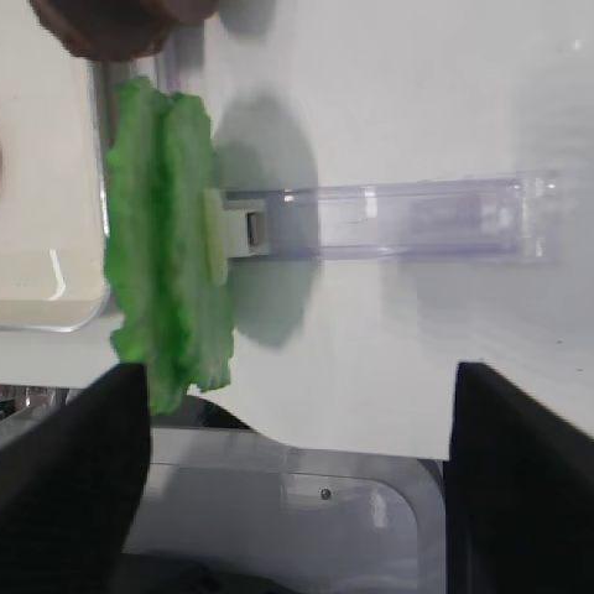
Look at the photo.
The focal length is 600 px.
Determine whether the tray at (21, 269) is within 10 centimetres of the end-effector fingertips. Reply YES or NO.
NO
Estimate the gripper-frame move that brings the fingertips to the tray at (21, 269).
left 14.6 centimetres; down 4.5 centimetres; forward 19.6 centimetres
